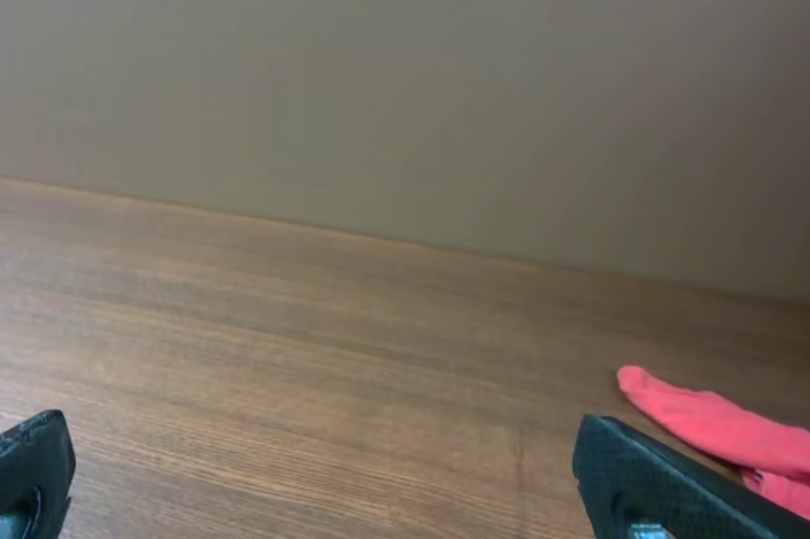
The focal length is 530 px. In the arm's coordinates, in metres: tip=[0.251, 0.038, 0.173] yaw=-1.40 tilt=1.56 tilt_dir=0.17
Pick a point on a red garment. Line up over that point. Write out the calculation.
Red garment: pixel (797, 472)
Spot straight below the gripper: below the image
Gap right in the image ≈ 0.302 m
Gap up in the image ≈ 0.165 m
Image right, in the arm's axes = (cos(yaw), sin(yaw)) = (cos(-1.40), sin(-1.40)) = (0.170, -0.985)
Image up, in the arm's axes = (-sin(yaw), cos(yaw)) = (0.985, 0.170)
Move = gap right × image right + gap up × image up = 0.302 × (0.170, -0.985) + 0.165 × (0.985, 0.170) = (0.214, -0.269) m
New position = tip + move = (0.251, 0.038) + (0.214, -0.269) = (0.465, -0.231) m
Distance to move = √(0.214² + (-0.269)²) = 0.344 m
Lined up before moving (within 0.02 m)? 0.344 ≥ 0.02, so no
